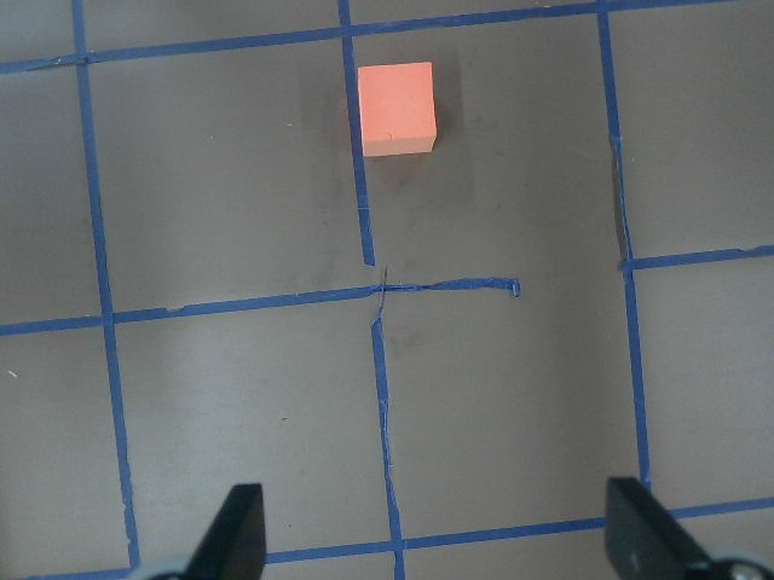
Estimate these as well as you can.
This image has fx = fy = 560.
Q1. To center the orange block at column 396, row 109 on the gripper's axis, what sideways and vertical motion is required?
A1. left: 0.01 meters / up: 0.17 meters

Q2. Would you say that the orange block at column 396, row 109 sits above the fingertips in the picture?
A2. yes

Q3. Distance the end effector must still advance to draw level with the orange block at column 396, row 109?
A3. 0.32 meters

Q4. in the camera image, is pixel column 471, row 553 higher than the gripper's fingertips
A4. no

